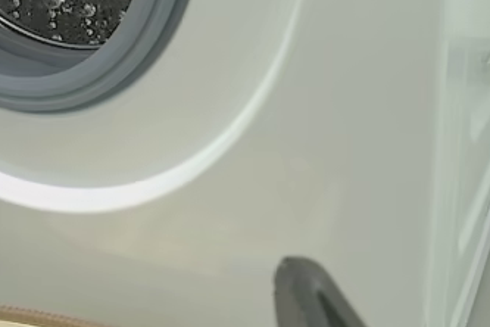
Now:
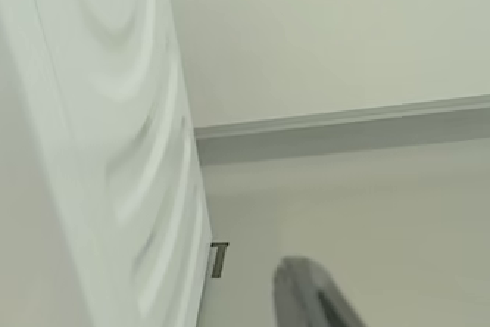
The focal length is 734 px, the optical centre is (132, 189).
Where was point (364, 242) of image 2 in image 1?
out of view
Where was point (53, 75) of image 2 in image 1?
out of view
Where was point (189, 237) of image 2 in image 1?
out of view
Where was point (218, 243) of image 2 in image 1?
out of view
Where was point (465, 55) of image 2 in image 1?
out of view
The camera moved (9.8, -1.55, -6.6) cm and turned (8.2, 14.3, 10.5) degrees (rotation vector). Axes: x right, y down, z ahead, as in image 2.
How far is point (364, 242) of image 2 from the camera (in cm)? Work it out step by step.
Same point in image 1: out of view, so can't triangulate
Depth by eye ≈ 90.9 cm
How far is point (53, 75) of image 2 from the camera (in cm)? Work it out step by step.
Same point in image 1: out of view, so can't triangulate
Depth by eye ≈ 44.9 cm
